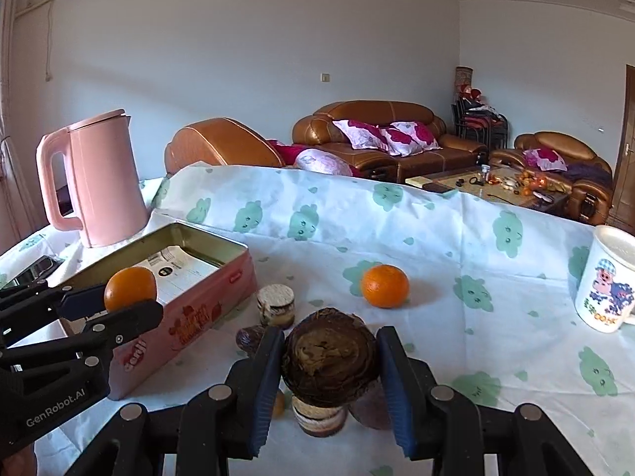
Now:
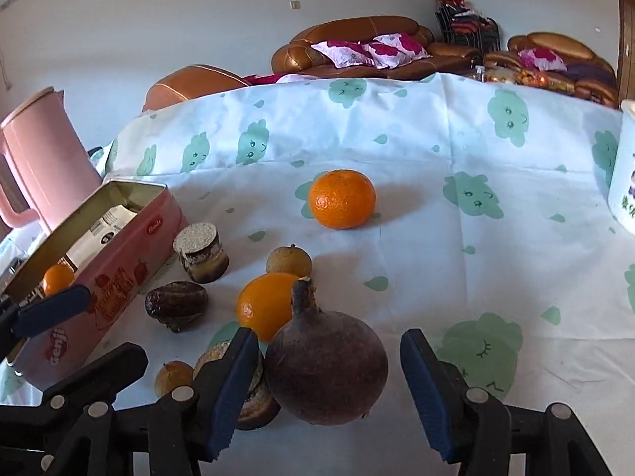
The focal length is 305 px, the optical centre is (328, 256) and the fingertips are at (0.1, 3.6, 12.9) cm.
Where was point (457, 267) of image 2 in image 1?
[461, 341]
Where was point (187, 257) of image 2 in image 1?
[270, 309]
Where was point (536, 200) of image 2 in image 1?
[519, 299]
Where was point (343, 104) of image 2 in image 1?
[383, 207]
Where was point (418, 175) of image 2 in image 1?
[435, 274]
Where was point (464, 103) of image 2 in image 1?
[475, 219]
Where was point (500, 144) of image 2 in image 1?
[498, 256]
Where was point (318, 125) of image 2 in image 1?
[361, 220]
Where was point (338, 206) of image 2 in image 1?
[384, 292]
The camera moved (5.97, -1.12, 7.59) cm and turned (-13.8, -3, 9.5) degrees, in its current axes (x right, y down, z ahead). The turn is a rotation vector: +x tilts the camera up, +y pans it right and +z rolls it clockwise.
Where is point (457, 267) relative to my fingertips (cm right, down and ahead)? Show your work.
In image 1: (461, 341)
Lens distortion: too large to triangulate
Depth ≈ 17.0 cm
Right of the camera ≈ 7.7 cm
Down from the camera ≈ 0.7 cm
Offset = (right, down, depth) - fingertips = (7.7, 0.7, 17.0) - (0.1, 3.6, 12.9) = (7.6, -2.9, 4.1) cm
Between the fingers? no
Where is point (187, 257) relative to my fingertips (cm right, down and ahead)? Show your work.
In image 1: (270, 309)
Lens distortion: too large to triangulate
Depth ≈ 18.4 cm
Right of the camera ≈ -9.2 cm
Down from the camera ≈ 0.1 cm
Offset = (right, down, depth) - fingertips = (-9.2, 0.1, 18.4) - (0.1, 3.6, 12.9) = (-9.3, -3.5, 5.5) cm
Between the fingers? no
